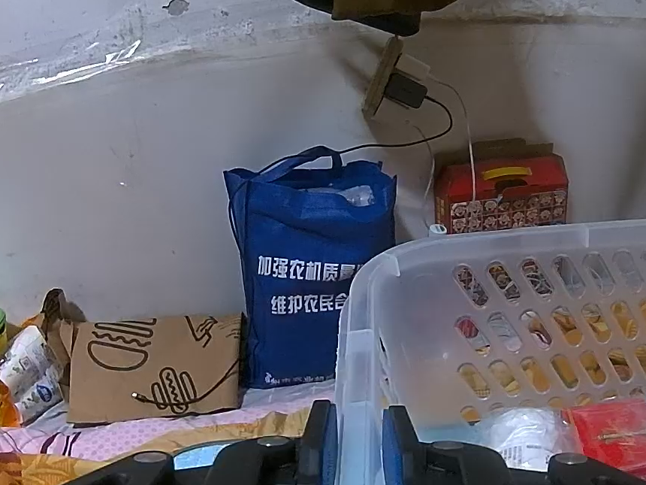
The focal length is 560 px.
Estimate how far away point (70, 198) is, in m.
0.842
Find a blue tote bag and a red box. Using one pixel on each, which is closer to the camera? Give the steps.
Blue tote bag: pixel (309, 270), depth ≈ 84.6 cm
Red box: pixel (501, 198), depth ≈ 99.8 cm
Depths: 84.6 < 99.8
Closer to the camera: blue tote bag
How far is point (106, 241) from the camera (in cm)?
88.9
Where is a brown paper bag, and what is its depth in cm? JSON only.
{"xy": [155, 371], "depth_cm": 89.2}
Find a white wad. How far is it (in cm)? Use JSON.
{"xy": [523, 431], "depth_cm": 24.4}
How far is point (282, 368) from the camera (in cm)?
89.9
